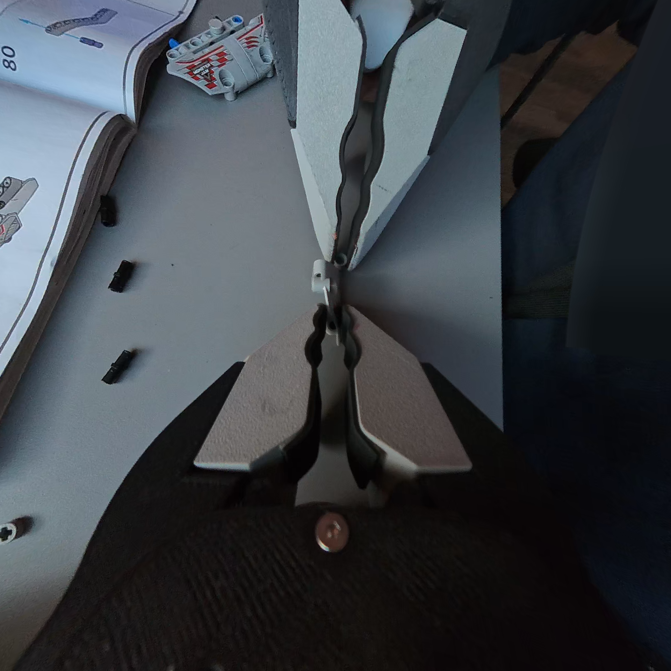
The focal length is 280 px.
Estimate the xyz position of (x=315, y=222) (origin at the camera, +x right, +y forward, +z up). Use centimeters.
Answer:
(-1.0, 14.6, 5.8)

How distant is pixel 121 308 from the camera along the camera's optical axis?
13.8cm

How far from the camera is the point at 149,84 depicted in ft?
0.56

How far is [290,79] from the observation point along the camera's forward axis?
0.11m

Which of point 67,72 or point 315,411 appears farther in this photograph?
point 67,72

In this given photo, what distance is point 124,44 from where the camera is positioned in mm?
154

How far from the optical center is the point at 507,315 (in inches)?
7.33

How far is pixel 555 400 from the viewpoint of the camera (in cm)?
16.0

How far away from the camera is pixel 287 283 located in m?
0.16

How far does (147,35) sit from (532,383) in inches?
12.04

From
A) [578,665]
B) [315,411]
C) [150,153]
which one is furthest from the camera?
[150,153]

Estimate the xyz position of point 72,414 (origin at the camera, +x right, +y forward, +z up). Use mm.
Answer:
(-116, 124, -35)

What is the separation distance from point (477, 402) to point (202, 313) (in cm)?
15.6

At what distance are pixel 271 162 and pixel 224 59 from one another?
2.58 inches

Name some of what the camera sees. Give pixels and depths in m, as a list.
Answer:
- open instruction booklet (43,145): 0.134 m
- grey table (217,217): 0.158 m
- grey stickered sub-assembly (221,59): 0.168 m

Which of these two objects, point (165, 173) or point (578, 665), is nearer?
point (578, 665)

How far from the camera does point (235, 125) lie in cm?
17.4
